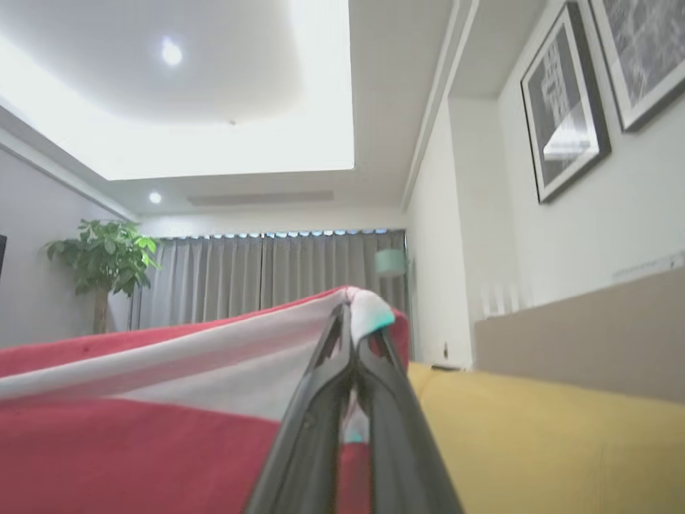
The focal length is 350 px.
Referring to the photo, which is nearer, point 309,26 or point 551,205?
point 551,205

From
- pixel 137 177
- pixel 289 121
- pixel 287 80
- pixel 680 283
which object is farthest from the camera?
pixel 137 177

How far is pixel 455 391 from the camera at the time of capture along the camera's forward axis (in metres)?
0.97

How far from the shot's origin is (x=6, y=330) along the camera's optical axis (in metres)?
2.41

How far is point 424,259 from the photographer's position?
2.84 meters

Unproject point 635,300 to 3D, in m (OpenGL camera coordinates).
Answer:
(0.583, -0.085, -0.665)

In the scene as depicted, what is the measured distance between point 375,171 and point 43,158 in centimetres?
273.4

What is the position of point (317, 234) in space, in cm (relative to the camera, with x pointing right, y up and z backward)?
(-28.3, 24.8, -398.0)

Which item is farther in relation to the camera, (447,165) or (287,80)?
(287,80)

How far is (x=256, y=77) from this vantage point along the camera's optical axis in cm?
231.6

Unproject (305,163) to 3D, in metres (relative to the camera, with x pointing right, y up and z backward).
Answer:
(-0.327, 0.835, -3.227)

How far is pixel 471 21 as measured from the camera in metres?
1.61

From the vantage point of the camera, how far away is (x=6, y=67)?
2.19 m

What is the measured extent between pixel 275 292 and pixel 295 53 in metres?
2.32

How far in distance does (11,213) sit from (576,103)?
3490mm

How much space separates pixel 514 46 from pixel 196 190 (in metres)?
3.01

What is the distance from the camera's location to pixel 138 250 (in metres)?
3.19

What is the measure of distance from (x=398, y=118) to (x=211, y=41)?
1.30 metres

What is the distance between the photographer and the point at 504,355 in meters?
1.31

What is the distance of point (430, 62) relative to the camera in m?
2.16

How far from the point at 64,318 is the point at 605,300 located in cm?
367.9

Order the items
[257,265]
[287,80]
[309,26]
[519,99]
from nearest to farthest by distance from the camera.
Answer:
[519,99], [309,26], [287,80], [257,265]

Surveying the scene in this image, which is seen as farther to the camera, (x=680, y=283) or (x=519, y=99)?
(x=519, y=99)
